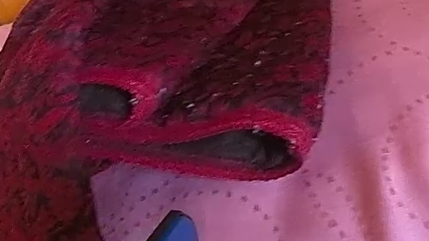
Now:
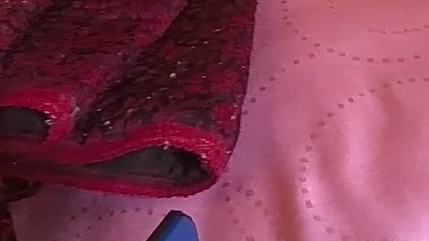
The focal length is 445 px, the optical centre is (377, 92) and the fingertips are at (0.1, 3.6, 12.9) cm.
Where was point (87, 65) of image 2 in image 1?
[170, 48]
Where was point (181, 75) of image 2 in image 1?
[267, 63]
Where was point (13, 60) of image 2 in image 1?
[91, 39]
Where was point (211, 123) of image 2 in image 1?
[300, 111]
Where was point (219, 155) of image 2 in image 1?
[306, 141]
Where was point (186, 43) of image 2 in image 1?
[266, 34]
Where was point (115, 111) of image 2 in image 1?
[198, 95]
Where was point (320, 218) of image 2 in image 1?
[402, 205]
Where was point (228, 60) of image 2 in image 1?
[312, 52]
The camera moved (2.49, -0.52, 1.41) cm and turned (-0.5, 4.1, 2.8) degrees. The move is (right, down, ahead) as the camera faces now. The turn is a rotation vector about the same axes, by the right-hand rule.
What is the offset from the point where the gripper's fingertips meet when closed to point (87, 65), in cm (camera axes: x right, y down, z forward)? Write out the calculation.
In image 1: (170, 48)
Lens distortion: too large to triangulate
Depth by eye ≈ 20.1 cm
Right of the camera ≈ -15.5 cm
Down from the camera ≈ -1.5 cm
Offset = (right, down, depth) − fingertips = (-15.5, -1.5, 20.1) − (0.1, 3.6, 12.9) = (-15.6, -5.1, 7.2) cm
Would closing now pinch that exact spot? no
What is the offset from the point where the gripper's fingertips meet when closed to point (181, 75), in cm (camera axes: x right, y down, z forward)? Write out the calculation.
In image 1: (267, 63)
Lens distortion: too large to triangulate
Depth by eye ≈ 21.9 cm
Right of the camera ≈ -10.3 cm
Down from the camera ≈ -0.9 cm
Offset = (right, down, depth) − fingertips = (-10.3, -0.9, 21.9) − (0.1, 3.6, 12.9) = (-10.4, -4.5, 9.0) cm
Would closing now pinch that exact spot? no
